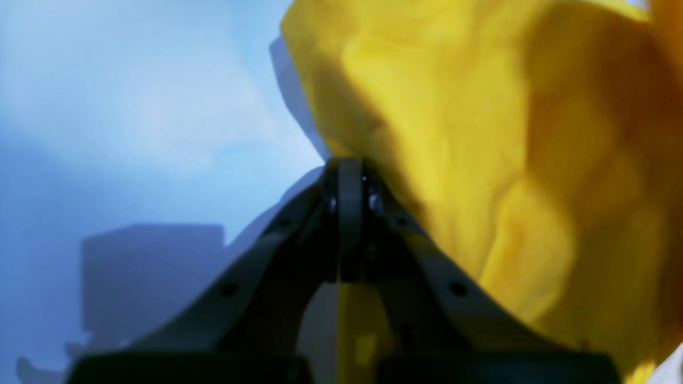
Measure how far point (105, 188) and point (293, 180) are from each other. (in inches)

2.7 inches.

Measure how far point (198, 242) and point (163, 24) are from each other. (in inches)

3.3 inches.

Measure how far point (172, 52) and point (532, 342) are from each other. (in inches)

5.5 inches.

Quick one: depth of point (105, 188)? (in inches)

4.1 inches.

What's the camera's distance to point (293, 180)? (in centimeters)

11.7 centimeters.

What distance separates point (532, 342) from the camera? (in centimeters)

5.2 centimeters.

